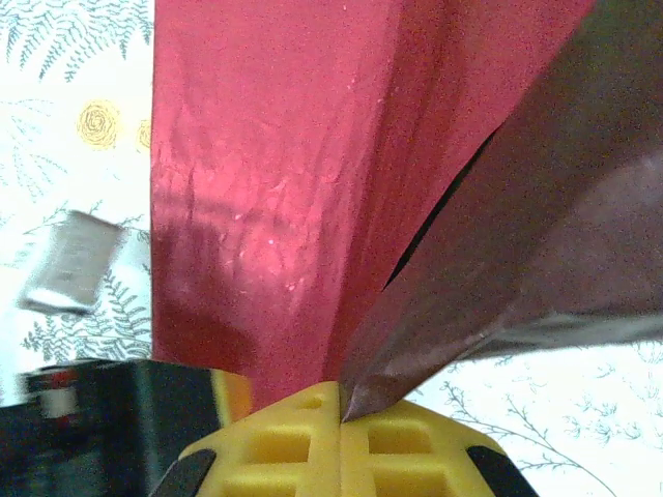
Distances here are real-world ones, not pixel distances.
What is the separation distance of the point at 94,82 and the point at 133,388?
216 mm

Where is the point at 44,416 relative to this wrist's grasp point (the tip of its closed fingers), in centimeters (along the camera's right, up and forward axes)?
(-10.0, -2.2, 4.3)

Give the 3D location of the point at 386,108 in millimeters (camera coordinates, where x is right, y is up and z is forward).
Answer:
(30, 81, 235)

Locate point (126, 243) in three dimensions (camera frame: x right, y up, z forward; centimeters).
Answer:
(-13.6, 0.3, 26.4)

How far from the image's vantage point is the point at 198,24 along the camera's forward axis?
0.256 m

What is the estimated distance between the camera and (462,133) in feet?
0.745

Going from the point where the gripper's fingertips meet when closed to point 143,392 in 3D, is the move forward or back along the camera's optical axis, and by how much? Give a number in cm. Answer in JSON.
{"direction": "forward", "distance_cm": 6.8}

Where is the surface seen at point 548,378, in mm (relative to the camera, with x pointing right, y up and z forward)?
(117, -71, 219)

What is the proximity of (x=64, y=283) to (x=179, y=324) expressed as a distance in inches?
3.80

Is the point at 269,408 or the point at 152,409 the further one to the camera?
the point at 152,409

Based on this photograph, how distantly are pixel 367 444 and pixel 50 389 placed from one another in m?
0.130

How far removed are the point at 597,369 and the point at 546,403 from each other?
0.032 metres

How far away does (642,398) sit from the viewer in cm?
21.0

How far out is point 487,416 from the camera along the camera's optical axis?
0.735 ft

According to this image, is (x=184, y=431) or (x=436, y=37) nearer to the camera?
(x=184, y=431)

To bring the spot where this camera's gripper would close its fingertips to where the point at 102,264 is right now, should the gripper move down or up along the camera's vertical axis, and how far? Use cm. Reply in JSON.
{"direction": "up", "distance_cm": 2.8}

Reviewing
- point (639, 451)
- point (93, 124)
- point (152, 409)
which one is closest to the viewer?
point (152, 409)

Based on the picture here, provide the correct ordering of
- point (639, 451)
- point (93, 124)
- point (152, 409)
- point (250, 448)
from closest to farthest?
point (250, 448) → point (152, 409) → point (639, 451) → point (93, 124)

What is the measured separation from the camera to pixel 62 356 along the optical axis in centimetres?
27.3

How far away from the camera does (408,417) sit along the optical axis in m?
0.072

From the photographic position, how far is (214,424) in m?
0.178

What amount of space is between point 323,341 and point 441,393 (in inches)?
2.90

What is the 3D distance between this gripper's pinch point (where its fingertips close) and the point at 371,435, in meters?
0.025

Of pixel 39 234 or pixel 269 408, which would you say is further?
pixel 39 234

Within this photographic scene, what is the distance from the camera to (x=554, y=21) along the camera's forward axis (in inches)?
8.59

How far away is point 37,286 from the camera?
16.5cm
